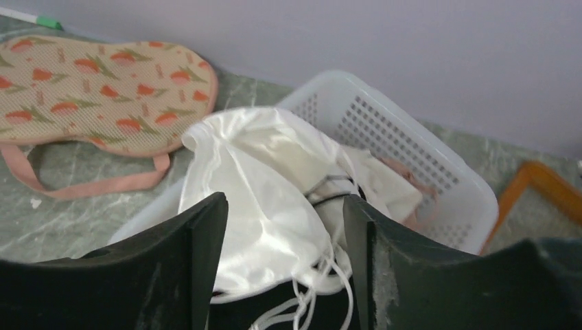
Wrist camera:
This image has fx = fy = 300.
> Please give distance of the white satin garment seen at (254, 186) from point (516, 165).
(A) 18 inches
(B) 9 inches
(A)
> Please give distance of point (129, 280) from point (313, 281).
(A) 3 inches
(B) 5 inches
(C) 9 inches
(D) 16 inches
(C)
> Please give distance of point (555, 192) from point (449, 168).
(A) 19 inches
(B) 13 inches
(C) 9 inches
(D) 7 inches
(C)
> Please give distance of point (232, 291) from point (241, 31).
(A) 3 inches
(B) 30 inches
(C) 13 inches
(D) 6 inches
(C)
